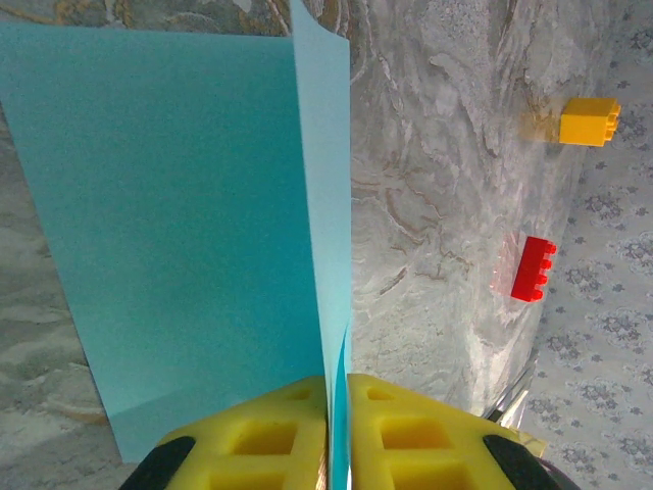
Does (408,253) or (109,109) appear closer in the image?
(109,109)

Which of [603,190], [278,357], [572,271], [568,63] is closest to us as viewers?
[278,357]

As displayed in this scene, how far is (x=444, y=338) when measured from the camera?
280mm

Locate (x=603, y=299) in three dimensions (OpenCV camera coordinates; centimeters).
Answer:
(41.0, 8.1, 59.7)

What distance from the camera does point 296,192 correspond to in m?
0.11

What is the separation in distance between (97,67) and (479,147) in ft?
0.70

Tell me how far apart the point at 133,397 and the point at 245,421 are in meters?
0.05

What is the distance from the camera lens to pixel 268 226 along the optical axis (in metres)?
0.11

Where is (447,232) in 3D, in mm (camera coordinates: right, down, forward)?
(68, -8, 236)

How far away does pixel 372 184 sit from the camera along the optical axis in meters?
0.16

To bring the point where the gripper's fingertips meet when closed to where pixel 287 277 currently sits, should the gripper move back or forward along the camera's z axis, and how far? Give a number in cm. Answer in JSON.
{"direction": "forward", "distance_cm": 2.7}

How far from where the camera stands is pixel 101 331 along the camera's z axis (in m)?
0.09

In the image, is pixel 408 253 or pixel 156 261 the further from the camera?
pixel 408 253

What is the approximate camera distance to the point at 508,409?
1.832 ft

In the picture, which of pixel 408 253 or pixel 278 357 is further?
pixel 408 253

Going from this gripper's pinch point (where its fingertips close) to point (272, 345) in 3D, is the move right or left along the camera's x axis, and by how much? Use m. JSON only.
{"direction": "left", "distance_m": 0.020}

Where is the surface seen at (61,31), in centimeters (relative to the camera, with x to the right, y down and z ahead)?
(-5.0, -4.0, 7.3)

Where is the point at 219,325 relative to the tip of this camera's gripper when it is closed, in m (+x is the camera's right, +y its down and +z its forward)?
(-0.033, -0.013, 0.019)

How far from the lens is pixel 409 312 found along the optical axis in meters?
0.23

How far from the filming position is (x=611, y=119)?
359 mm

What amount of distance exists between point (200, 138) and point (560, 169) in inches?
17.59

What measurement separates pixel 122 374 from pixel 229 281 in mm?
35

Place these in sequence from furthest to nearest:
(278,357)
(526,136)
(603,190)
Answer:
(603,190), (526,136), (278,357)

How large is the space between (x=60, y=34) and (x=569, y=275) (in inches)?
27.51

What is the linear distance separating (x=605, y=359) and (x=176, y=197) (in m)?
0.71

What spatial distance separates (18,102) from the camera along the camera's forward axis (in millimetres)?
71

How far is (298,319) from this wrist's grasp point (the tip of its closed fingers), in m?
0.04
